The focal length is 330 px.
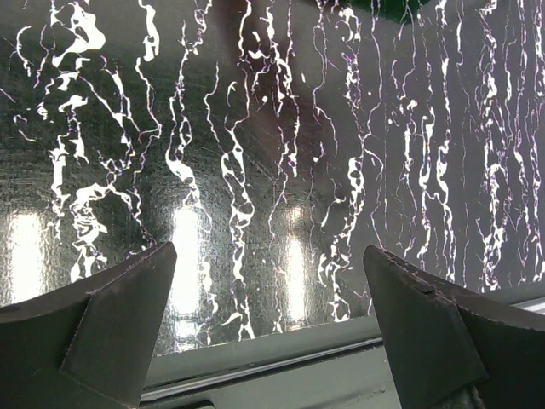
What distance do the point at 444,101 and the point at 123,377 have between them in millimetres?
548

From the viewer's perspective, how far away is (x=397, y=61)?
0.456 meters

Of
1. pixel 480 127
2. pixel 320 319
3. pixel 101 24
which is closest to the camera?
pixel 101 24

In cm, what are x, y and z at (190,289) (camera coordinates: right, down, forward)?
(-8.1, 7.9, 32.2)

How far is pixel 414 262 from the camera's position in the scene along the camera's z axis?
1.535ft

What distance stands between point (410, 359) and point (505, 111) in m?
0.644

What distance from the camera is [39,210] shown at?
0.874 ft

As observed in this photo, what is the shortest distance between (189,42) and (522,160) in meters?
0.614

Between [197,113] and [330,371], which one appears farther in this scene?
[330,371]

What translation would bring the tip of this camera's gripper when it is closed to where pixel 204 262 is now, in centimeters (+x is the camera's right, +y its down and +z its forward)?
(-6.7, 3.5, 18.0)

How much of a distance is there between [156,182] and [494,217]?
549mm

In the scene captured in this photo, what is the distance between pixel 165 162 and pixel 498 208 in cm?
55.3

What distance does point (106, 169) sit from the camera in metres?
0.289

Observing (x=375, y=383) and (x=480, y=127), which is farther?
(x=480, y=127)

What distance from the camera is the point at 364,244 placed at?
0.425 meters

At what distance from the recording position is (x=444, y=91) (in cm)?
50.3

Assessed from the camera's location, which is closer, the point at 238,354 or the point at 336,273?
the point at 238,354

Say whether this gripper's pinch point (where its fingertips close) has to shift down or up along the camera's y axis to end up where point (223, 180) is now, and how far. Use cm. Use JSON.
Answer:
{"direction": "up", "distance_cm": 4.7}

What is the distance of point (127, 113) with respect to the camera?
0.973 feet

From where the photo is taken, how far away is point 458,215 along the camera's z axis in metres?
0.516

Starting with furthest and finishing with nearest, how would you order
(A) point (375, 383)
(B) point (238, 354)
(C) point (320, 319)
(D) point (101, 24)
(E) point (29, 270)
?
(A) point (375, 383), (C) point (320, 319), (B) point (238, 354), (D) point (101, 24), (E) point (29, 270)

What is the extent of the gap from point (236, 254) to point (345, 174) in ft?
0.556

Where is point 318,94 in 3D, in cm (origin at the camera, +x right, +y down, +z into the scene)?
(5.3, -13.5, 39.3)

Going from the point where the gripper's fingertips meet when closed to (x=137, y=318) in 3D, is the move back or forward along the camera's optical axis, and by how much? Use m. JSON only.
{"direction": "back", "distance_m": 0.040}

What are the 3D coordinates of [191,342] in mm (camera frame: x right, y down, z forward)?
(-81, 131, 322)

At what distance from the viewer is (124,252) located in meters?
0.295

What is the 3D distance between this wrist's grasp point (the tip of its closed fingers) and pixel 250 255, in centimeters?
20.6
